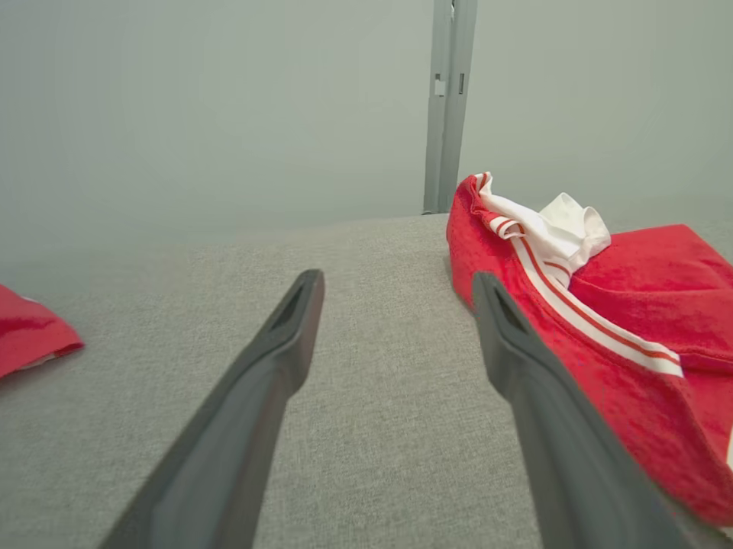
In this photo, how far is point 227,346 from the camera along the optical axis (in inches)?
10.56

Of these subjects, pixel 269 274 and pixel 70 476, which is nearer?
pixel 70 476

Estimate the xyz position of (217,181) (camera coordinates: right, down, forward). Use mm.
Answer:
(-273, -172, 684)

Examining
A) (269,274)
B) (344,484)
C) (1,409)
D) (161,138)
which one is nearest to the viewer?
(344,484)

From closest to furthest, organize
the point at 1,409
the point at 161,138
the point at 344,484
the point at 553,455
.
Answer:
the point at 553,455
the point at 344,484
the point at 1,409
the point at 161,138

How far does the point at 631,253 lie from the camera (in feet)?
0.885

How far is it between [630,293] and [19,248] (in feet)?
3.113

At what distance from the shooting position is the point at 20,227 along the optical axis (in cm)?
67.7

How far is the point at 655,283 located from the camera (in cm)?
25.0

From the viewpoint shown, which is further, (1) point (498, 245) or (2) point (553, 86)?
(2) point (553, 86)

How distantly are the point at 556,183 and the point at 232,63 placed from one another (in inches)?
26.78

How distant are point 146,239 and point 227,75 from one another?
1.145 feet

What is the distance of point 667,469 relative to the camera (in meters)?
0.171

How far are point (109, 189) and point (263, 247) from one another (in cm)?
45.7

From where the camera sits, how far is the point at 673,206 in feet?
1.562

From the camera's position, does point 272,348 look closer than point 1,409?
Yes

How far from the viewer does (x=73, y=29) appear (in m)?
0.534

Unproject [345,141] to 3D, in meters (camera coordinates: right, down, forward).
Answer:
(-0.038, -0.246, 0.678)

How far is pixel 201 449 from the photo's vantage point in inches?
2.40

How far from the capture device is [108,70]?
0.569 m

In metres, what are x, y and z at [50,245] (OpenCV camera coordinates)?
(-0.591, -0.054, 0.699)

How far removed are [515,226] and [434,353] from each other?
0.381 feet

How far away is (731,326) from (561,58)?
0.642m
